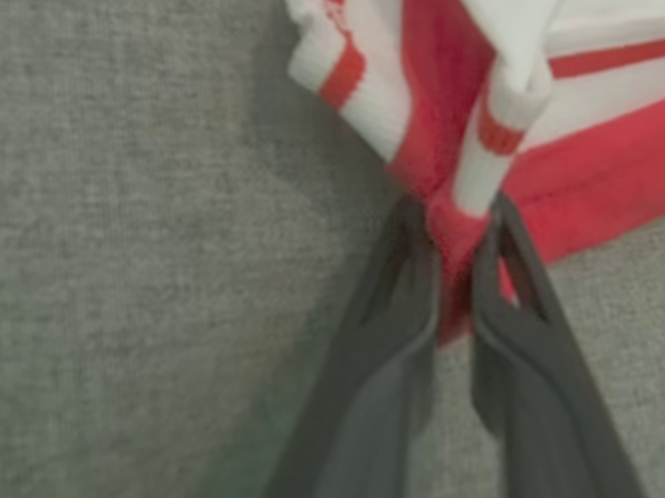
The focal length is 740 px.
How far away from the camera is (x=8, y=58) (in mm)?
94

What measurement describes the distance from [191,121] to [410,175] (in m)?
0.030

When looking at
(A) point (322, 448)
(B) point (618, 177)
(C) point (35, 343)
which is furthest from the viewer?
(B) point (618, 177)

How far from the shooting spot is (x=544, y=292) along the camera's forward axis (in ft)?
0.275

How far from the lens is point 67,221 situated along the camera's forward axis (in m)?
0.093

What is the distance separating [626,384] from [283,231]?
2.53 inches

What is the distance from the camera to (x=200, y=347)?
9.6 centimetres

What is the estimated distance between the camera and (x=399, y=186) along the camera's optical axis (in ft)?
0.365

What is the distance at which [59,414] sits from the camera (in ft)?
0.291

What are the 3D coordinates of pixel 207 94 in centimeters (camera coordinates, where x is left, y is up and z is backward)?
(1.7, 2.1, -10.3)

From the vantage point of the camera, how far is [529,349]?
0.076 metres

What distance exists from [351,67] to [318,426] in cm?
5.0

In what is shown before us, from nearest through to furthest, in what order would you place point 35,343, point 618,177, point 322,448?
point 322,448 → point 35,343 → point 618,177

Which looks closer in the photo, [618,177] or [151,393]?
[151,393]

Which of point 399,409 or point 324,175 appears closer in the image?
point 399,409

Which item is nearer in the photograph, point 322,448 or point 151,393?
point 322,448

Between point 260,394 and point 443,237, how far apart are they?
31mm

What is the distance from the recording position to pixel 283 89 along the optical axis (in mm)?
107

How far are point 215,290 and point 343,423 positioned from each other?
0.112 feet

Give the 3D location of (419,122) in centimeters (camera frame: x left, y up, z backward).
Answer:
(-1.2, 1.8, -10.1)

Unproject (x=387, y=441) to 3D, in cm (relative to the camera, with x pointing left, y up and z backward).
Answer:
(-0.5, -1.8, -7.0)

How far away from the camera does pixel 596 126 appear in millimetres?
121
